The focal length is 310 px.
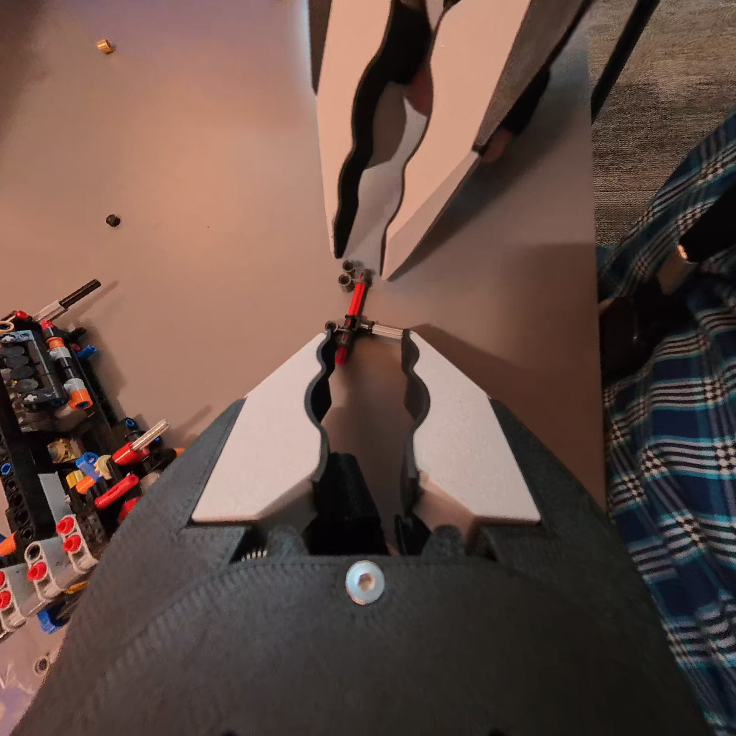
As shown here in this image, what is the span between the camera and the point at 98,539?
0.122 metres

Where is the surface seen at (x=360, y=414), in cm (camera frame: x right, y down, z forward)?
(-0.3, 2.3, 15.1)

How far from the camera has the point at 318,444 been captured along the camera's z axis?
3.07 inches

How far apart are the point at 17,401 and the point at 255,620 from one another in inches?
7.85

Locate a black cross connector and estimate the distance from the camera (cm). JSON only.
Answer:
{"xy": [349, 323], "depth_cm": 15.5}

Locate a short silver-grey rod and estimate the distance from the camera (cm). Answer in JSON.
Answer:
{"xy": [384, 329], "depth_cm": 15.3}

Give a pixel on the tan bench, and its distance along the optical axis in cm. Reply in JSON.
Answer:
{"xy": [199, 159], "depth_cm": 21.0}

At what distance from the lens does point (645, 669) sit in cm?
4.4

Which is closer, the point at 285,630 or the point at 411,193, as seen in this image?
the point at 285,630

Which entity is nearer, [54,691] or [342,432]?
[54,691]

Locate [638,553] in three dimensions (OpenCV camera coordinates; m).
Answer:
(0.090, 0.062, 0.103)

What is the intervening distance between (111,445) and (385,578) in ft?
0.568

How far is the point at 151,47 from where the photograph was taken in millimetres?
248

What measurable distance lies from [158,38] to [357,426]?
35.2 centimetres

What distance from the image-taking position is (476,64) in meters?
0.100

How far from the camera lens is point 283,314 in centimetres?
17.1

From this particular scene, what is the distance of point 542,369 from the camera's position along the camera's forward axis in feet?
0.465

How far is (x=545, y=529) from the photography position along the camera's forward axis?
0.060 meters

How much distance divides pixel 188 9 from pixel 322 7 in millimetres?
248
